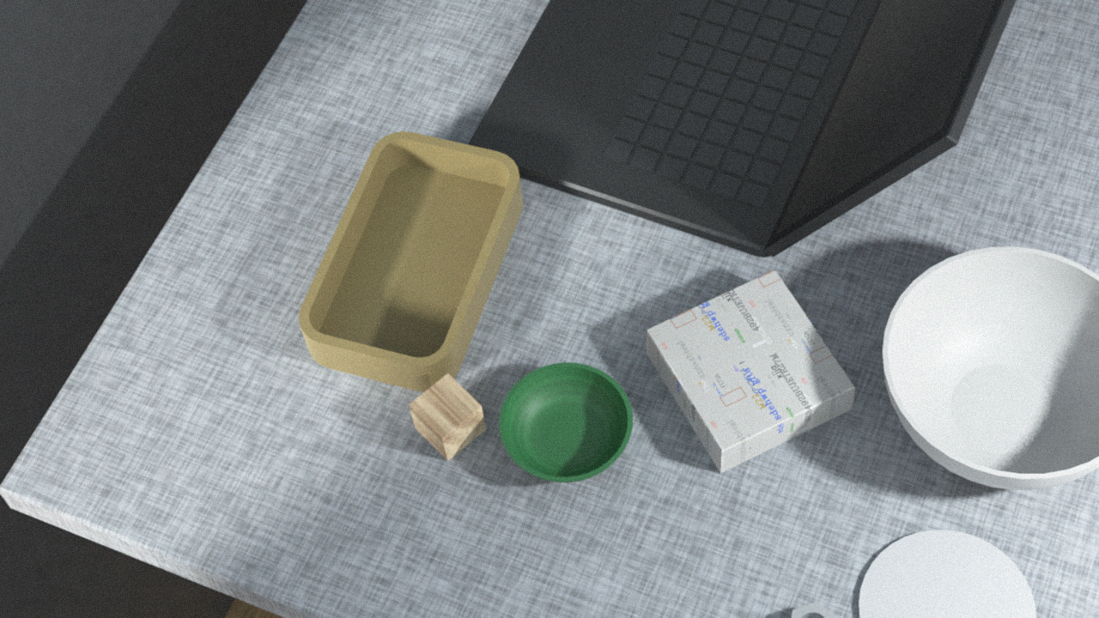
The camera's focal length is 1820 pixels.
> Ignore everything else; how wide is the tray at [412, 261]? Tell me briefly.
Maybe 11 cm.
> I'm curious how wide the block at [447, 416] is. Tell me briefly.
It's about 4 cm across.
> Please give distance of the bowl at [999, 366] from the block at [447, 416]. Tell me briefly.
It's about 34 cm.
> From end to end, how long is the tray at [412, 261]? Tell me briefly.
Maybe 17 cm.
